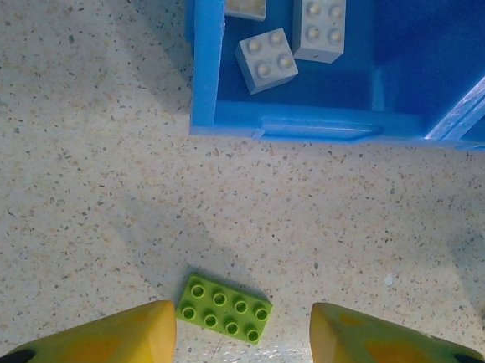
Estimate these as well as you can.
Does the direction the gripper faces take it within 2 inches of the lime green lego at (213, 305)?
nope
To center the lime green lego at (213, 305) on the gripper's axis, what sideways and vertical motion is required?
0.8 inches left and 3.7 inches down
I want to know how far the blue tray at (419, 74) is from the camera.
7.6 inches
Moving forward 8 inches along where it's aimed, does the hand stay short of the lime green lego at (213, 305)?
nope
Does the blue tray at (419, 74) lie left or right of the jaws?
right
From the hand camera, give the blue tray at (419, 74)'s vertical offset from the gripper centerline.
2.1 inches up
